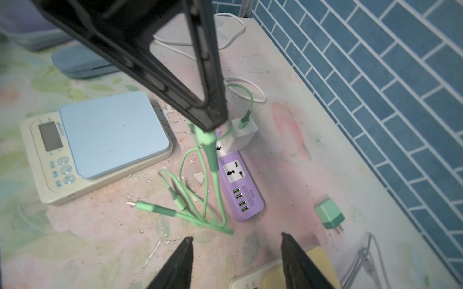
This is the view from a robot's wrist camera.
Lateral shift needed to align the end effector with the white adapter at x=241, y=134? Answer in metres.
right: 0.012 m
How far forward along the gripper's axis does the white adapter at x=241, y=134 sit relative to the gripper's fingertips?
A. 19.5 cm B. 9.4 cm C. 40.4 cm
A
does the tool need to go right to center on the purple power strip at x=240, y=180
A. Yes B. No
A
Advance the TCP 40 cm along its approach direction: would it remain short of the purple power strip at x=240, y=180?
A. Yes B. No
B
